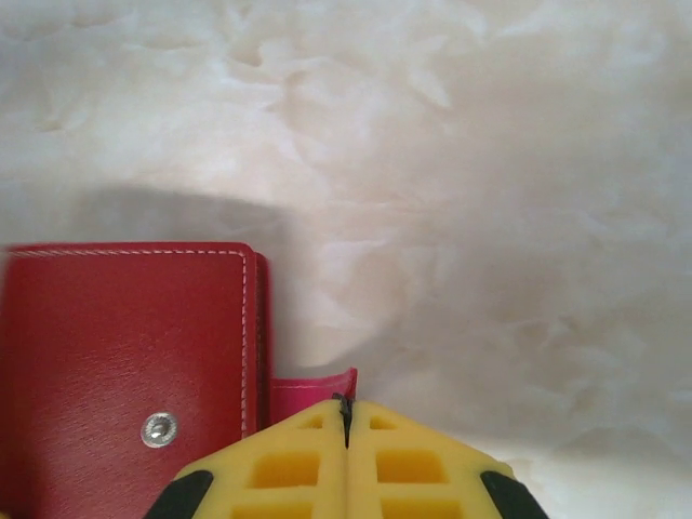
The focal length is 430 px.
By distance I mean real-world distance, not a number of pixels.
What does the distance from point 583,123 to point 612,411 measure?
3.42 inches

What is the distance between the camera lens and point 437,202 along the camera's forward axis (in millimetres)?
137

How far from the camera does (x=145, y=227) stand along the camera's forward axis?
0.157 metres

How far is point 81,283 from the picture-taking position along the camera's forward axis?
0.400 ft

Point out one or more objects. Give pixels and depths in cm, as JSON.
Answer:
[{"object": "red wallet", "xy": [119, 346], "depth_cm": 11.9}]

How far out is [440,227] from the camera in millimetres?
136

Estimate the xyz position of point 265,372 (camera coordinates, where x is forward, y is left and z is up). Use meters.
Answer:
(0.135, 0.026, -0.034)

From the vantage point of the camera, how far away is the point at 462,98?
5.48 inches

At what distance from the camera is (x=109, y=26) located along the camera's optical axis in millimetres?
170

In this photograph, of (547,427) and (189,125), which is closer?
(547,427)

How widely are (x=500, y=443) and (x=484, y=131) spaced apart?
97mm

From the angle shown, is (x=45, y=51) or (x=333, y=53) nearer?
(x=333, y=53)

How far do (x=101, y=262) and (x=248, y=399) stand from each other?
5.9 cm

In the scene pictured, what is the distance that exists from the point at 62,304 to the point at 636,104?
181 mm

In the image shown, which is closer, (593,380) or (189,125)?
(593,380)

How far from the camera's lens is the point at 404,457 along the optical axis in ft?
0.229

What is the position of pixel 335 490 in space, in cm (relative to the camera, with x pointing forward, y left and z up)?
(5.8, 0.1, -3.1)

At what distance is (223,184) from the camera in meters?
0.153
